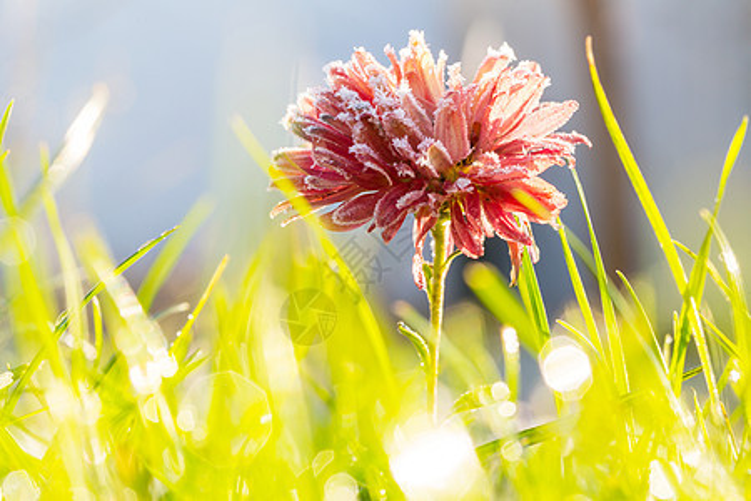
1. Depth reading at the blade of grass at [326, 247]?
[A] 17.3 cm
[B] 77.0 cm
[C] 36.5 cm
A
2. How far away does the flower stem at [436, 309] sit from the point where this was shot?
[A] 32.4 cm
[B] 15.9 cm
B
